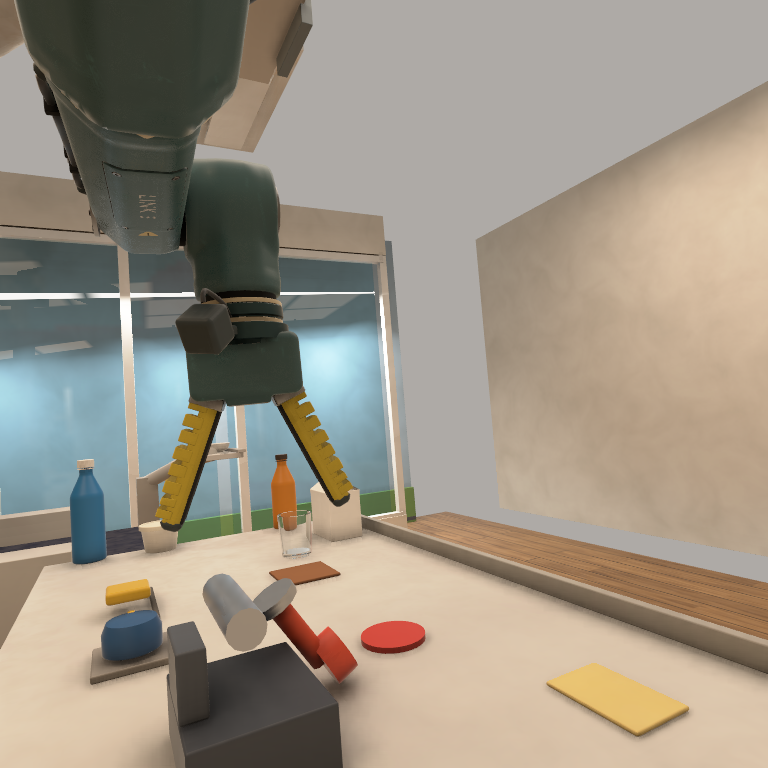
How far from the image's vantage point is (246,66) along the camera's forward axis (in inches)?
60.39

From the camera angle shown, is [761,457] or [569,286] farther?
[569,286]

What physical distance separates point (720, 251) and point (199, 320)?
417.2 centimetres

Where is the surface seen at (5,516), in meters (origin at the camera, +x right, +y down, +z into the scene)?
(-1.293, 0.452, 1.807)

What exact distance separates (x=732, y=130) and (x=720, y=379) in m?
1.654

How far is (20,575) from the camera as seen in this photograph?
3.643 feet

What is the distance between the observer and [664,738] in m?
0.372

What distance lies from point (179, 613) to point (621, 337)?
4.303m

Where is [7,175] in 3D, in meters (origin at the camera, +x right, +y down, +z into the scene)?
(-2.627, -1.455, 3.692)

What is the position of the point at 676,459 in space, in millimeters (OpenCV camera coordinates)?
(2184, 564, 3951)

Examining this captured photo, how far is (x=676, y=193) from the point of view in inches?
152.17

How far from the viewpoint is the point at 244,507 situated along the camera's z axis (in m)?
4.239

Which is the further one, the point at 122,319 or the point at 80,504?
the point at 122,319

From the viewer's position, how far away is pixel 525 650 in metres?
0.522

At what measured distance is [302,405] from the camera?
39.6 cm

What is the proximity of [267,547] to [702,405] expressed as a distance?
3690 millimetres

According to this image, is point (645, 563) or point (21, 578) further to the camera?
point (645, 563)

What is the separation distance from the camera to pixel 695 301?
12.382 ft

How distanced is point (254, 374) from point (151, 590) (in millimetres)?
580

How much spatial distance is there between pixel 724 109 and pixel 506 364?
9.187ft

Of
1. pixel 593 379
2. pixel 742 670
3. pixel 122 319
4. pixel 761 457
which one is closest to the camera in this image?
pixel 742 670

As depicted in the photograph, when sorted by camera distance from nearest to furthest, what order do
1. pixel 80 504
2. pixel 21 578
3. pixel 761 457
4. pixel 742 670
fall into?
pixel 742 670 < pixel 80 504 < pixel 21 578 < pixel 761 457

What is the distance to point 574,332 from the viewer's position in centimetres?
476.3
